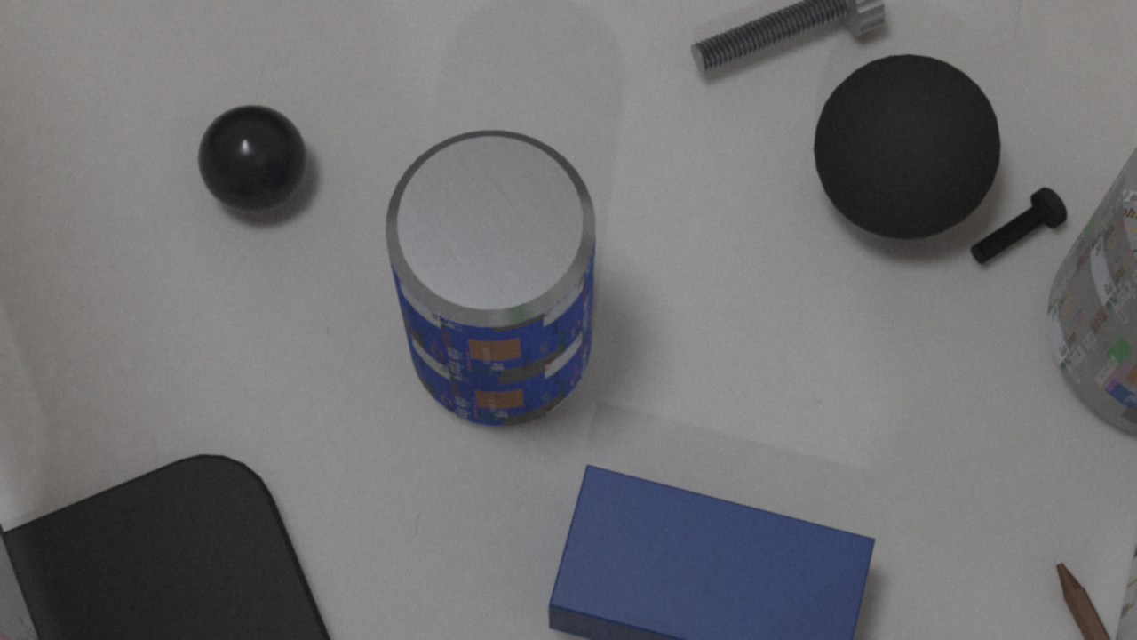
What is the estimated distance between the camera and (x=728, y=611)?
69.8cm

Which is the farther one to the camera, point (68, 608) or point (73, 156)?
point (73, 156)

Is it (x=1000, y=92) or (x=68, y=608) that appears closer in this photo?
(x=68, y=608)

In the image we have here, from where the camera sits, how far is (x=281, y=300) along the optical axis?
778 millimetres

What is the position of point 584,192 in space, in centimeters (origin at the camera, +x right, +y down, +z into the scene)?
(0.5, -4.0, 66.3)

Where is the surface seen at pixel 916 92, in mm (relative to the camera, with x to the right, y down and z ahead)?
(121, -79, 733)

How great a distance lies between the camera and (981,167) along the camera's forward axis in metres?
0.739

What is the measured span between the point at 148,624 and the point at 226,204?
154 mm

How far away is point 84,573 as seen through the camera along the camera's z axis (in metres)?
0.735

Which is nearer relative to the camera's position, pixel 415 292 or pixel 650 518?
pixel 415 292

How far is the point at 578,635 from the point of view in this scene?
73.5 cm

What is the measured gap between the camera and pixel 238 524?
2.429ft

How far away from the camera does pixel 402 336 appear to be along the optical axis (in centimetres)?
77.3

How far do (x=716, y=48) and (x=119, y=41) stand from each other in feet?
0.752

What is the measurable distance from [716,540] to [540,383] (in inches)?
3.15

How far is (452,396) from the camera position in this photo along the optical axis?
2.413ft

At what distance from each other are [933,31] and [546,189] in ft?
0.735

